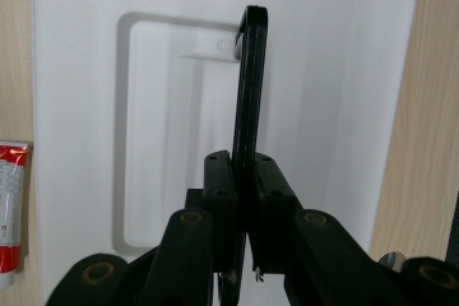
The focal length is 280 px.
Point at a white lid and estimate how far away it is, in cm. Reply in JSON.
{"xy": [333, 96], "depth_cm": 29.5}
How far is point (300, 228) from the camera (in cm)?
6.6
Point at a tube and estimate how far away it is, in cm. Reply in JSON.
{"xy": [7, 211], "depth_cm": 24.1}
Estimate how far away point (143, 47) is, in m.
0.252
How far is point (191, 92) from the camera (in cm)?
26.7
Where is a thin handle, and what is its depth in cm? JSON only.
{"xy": [249, 96], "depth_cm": 9.0}
